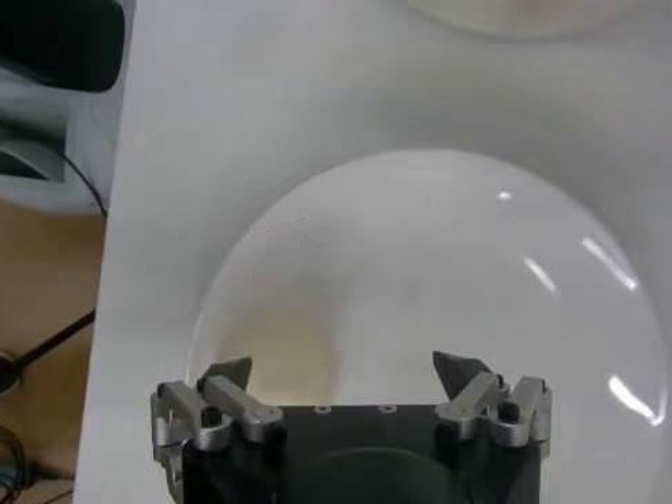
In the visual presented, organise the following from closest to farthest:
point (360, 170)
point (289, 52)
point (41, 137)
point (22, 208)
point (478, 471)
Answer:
point (478, 471) → point (360, 170) → point (289, 52) → point (41, 137) → point (22, 208)

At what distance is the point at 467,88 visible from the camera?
0.322m

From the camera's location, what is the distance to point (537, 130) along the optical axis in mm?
322

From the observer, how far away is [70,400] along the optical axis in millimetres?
956

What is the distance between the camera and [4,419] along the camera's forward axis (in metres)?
0.952

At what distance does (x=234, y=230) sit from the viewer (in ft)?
1.021

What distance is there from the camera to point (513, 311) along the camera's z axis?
30.8cm

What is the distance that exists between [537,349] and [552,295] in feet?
0.127

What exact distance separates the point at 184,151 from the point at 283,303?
126 millimetres

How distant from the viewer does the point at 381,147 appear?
31.8cm

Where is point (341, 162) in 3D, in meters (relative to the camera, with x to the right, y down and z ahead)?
(0.003, -0.062, 0.316)

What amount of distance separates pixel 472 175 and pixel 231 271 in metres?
0.166

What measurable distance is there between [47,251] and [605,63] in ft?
3.439

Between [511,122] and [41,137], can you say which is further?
[41,137]

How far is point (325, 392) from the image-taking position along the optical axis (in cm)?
30.4

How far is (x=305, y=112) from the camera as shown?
0.316m

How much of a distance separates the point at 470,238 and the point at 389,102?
111 millimetres

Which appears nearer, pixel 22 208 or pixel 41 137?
pixel 41 137

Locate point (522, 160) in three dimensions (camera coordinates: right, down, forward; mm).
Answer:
(131, -64, 321)

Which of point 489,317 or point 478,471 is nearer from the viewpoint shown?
point 478,471

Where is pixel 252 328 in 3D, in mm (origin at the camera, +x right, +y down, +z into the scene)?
(-55, 50, 295)

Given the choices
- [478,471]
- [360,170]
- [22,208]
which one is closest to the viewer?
[478,471]

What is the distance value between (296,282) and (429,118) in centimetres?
14.8
